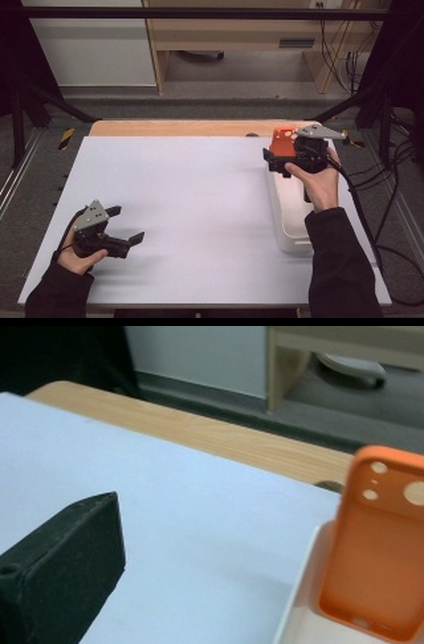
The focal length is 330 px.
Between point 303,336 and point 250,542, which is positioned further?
point 303,336

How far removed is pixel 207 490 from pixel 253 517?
6.6 centimetres

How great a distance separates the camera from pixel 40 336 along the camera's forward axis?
4.167ft

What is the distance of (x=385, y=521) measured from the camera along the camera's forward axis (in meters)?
0.179

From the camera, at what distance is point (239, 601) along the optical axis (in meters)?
0.278

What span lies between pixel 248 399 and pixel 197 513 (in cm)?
135.0

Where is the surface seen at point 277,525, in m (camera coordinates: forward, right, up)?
(0.330, 0.067, -0.041)

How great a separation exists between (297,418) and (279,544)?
52.82 inches

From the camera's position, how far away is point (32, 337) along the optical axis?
1249mm

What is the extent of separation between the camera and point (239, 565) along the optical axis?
30.2cm

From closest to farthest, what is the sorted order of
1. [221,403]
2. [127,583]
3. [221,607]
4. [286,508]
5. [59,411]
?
[221,607] → [127,583] → [286,508] → [59,411] → [221,403]

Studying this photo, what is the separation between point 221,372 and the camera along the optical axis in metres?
1.556

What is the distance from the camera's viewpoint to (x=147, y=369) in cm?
175.2

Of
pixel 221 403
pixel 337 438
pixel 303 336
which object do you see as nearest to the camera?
pixel 303 336

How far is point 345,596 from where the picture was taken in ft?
0.767

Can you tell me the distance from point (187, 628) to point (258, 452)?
0.825 ft

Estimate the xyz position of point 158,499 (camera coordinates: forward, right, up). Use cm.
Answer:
(37.5, -5.7, -1.6)

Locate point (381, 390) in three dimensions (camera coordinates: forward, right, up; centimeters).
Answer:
(165.3, 89.7, 49.9)

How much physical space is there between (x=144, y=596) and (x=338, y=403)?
5.161 ft

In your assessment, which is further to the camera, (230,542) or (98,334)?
(98,334)

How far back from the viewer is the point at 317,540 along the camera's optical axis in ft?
0.675

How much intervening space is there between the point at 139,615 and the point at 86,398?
42.8 cm

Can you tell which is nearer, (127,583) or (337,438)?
(127,583)
